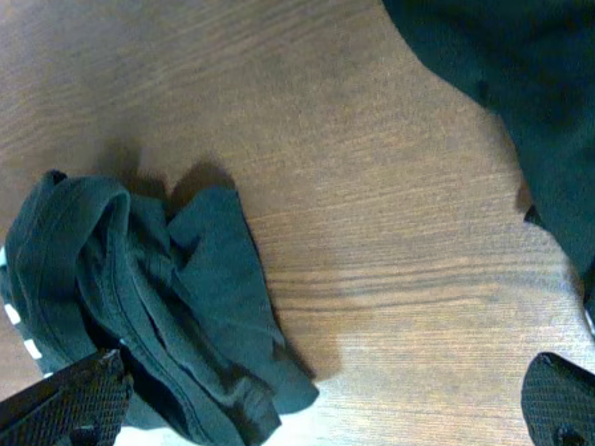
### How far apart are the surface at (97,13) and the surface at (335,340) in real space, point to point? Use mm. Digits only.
296

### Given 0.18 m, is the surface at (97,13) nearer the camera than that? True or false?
False

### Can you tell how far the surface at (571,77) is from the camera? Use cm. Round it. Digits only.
18

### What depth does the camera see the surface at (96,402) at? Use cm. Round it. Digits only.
9

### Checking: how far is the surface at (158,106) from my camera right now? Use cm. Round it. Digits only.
32

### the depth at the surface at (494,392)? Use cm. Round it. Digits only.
25

